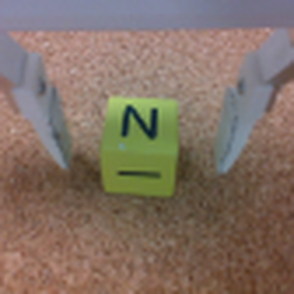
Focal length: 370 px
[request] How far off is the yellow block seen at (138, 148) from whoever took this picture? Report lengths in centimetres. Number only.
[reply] 15.8
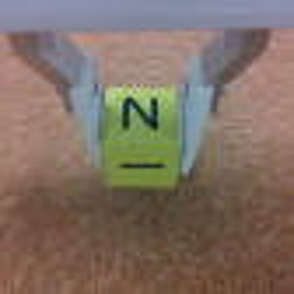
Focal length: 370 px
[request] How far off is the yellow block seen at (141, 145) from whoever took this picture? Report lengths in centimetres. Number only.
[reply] 16.7
